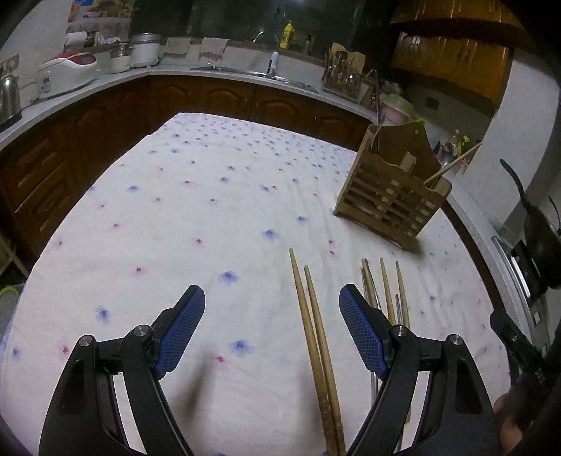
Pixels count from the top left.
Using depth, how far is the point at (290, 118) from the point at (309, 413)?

About 1.315 metres.

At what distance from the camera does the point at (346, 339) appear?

About 0.187 metres.

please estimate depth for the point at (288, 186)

About 0.347 metres.

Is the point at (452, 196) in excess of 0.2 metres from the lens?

Yes.

